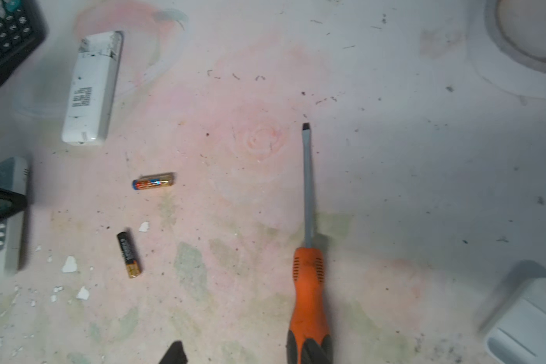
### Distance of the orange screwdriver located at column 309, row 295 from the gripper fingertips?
10.4 cm.

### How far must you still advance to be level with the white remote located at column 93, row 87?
26.1 cm.

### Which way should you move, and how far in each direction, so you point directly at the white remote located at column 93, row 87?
Left 16.2 cm; up 6.4 cm.

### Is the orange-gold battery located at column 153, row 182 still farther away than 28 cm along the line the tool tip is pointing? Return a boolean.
False

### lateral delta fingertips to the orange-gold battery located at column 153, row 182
Left 8.1 cm.

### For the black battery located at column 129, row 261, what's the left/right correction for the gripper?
Left 10.3 cm.

